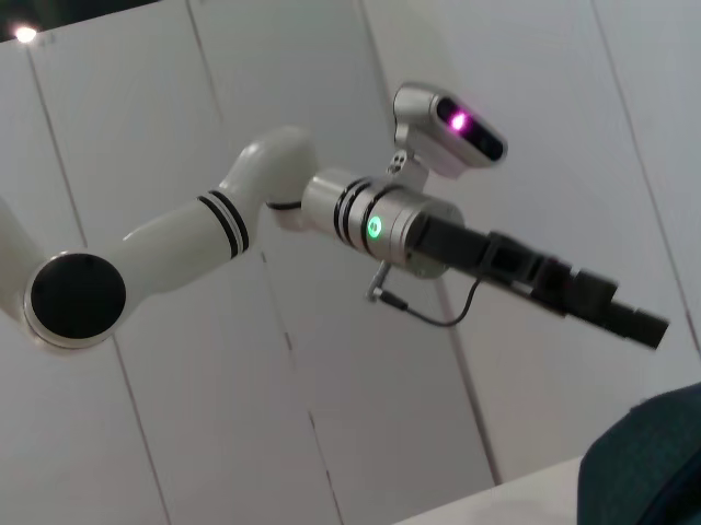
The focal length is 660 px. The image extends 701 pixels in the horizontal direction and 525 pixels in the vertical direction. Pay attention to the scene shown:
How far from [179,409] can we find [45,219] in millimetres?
503

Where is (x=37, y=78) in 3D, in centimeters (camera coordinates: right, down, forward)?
(-67.6, -39.4, 141.5)

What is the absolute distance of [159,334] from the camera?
1.477 m

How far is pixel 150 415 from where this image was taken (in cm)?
147.9

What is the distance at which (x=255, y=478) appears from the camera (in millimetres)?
1503

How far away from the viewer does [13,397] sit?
144.9cm

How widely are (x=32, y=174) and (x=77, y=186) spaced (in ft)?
0.316

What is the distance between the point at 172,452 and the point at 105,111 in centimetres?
75.9

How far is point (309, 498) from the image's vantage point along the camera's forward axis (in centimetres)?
151.4

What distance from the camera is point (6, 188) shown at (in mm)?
1419

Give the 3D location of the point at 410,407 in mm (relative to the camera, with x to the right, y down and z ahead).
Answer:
(120, 330, 1528)

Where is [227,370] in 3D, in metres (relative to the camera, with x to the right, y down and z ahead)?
(-0.294, 0.239, 1.492)

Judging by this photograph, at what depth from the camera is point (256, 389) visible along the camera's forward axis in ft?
4.916

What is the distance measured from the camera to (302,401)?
4.947 ft

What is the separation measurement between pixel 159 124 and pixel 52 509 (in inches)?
34.41

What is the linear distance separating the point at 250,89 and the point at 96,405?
77.0 centimetres

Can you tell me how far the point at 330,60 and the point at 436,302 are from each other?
58.7 centimetres

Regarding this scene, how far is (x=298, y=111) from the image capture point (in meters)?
1.454
